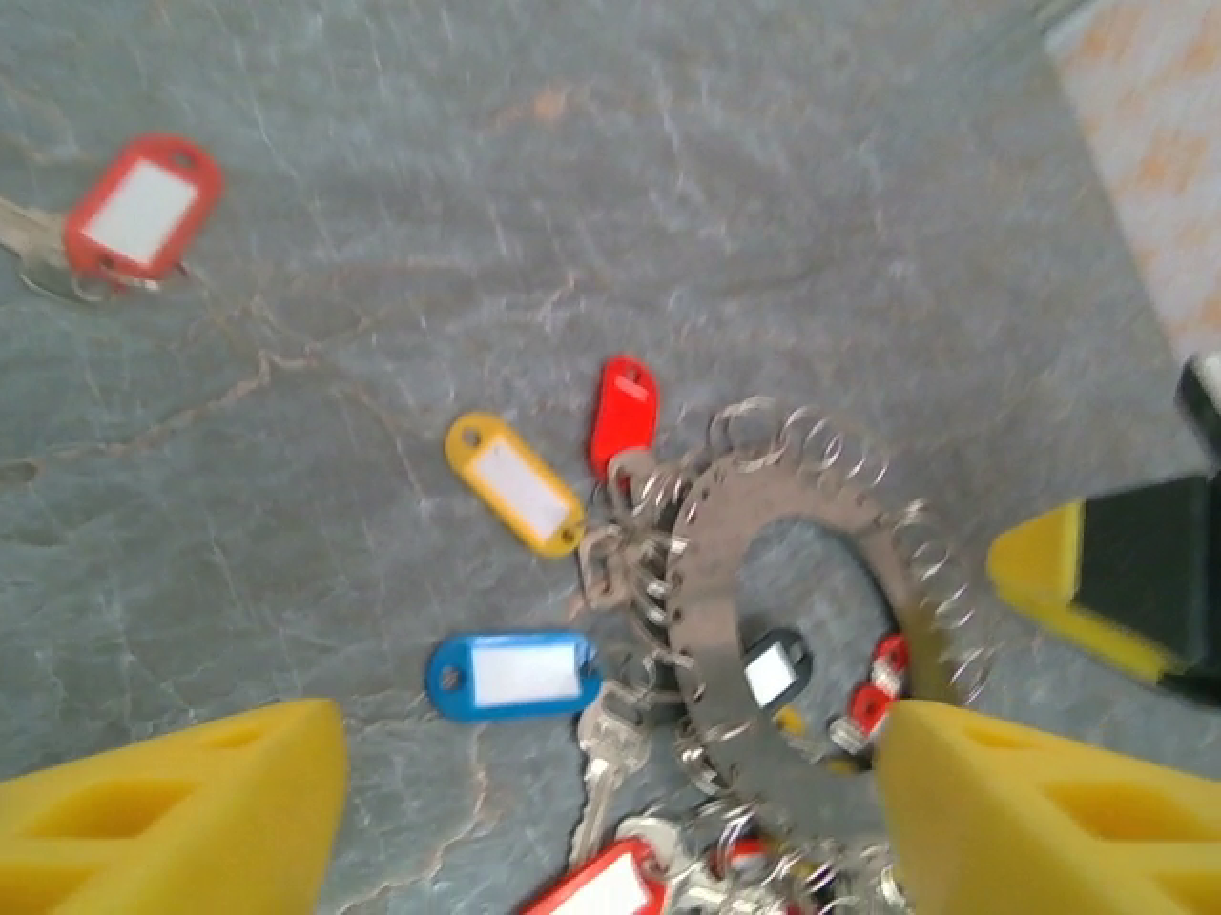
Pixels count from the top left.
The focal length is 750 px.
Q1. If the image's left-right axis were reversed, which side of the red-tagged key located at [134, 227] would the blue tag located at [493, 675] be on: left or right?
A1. left

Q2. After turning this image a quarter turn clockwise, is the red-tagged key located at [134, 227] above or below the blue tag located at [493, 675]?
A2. above

